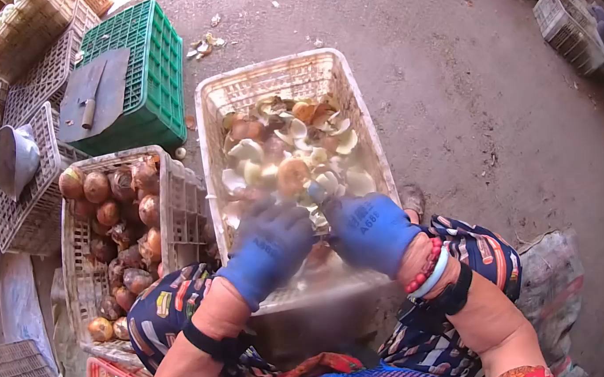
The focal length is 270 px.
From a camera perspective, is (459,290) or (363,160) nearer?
(459,290)

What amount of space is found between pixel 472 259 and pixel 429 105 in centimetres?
69.1

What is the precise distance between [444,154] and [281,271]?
76.8 centimetres

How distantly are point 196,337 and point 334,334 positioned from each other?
0.54 meters

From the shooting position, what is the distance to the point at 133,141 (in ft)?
2.29

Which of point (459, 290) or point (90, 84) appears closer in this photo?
point (459, 290)

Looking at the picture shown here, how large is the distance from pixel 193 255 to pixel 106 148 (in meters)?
0.44

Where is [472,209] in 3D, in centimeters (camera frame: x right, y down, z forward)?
(57.9, 7.0, 78.8)

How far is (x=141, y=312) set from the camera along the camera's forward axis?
308 millimetres

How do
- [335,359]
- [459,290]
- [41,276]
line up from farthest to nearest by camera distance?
[41,276] → [335,359] → [459,290]

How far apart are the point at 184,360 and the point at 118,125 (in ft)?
2.08

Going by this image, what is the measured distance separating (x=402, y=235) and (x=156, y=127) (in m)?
0.70

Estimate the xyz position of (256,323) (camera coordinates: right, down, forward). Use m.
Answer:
(-0.137, 0.430, 0.780)

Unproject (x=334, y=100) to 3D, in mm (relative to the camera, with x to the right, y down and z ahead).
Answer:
(93, -247, 735)

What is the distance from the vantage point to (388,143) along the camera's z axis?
2.777 ft

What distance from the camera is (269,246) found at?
0.30 metres

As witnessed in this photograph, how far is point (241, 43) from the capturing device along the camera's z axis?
36.75 inches

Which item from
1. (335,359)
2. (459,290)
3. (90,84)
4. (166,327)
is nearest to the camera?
(459,290)

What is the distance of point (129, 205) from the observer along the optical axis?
0.60 m

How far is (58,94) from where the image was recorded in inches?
24.96

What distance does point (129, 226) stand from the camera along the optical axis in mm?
608

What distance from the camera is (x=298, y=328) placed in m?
0.74

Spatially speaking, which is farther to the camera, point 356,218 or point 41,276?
point 41,276
